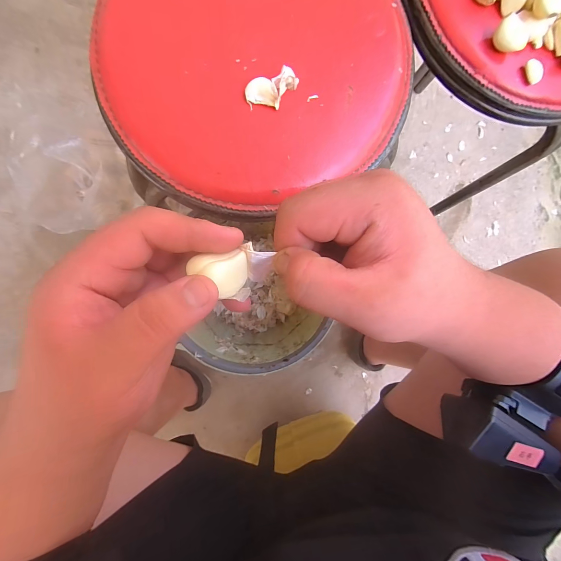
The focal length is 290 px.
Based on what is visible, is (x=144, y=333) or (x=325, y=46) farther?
(x=325, y=46)

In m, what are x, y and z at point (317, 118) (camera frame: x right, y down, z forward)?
(0.033, -0.145, 0.257)

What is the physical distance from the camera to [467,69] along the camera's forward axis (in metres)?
0.28

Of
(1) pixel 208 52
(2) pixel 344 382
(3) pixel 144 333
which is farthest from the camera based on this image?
(2) pixel 344 382

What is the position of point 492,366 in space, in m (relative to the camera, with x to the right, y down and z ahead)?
(0.118, 0.048, 0.159)

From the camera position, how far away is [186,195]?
0.26m

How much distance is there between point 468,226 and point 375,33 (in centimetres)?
62.3

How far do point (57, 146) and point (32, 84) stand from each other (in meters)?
0.29

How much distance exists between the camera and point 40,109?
518 mm

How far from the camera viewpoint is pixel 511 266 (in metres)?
0.31

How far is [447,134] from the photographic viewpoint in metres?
0.72

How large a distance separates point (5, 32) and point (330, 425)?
1103 mm

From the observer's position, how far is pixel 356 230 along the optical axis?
0.421ft

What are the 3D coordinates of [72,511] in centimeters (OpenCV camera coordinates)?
(-11.1, 12.3, 15.4)

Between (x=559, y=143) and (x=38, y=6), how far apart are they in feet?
3.40

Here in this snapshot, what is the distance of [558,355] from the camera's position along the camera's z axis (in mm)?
154

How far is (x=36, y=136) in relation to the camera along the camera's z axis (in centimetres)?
48.5

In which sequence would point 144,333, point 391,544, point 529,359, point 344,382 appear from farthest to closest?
point 344,382
point 391,544
point 529,359
point 144,333

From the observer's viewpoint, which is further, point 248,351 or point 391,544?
point 248,351

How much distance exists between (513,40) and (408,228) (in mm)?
279

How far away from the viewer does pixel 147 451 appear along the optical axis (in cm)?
34.6

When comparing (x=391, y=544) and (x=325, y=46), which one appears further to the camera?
(x=325, y=46)
